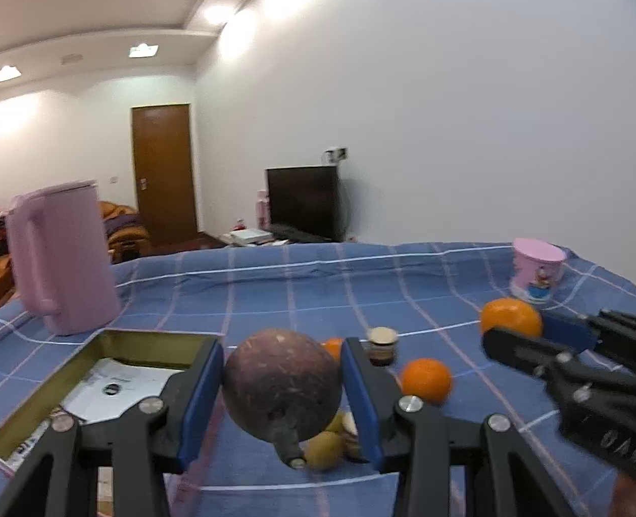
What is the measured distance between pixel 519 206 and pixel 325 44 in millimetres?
1527

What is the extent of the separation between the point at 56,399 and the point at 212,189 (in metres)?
3.940

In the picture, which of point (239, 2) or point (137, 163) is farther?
point (137, 163)

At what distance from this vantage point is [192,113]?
156.31 inches

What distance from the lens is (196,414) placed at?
73mm

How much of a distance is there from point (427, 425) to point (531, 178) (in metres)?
1.247

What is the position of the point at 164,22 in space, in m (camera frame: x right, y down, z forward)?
(-1.661, -2.792, 2.475)

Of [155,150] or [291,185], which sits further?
[155,150]

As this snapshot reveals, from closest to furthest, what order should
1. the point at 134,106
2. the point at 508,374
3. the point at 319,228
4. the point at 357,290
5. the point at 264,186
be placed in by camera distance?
1. the point at 508,374
2. the point at 357,290
3. the point at 319,228
4. the point at 264,186
5. the point at 134,106

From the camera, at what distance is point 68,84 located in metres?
2.659

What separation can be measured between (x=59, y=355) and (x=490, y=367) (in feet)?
1.674

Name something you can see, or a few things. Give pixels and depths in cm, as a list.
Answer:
- small dark jar (381,345): 29.6 cm
- dark purple mangosteen (282,384): 9.9 cm
- open pink tin (36,407): 15.0 cm
- pink kettle (60,257): 30.8 cm

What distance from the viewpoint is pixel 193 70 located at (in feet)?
12.375

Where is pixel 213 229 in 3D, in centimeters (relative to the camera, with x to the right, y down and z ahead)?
(-141.5, -39.8, 402.0)

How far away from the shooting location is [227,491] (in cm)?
15.4

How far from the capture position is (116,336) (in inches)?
10.64

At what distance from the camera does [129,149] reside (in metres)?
3.476

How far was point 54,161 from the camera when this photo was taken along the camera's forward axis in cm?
279.6
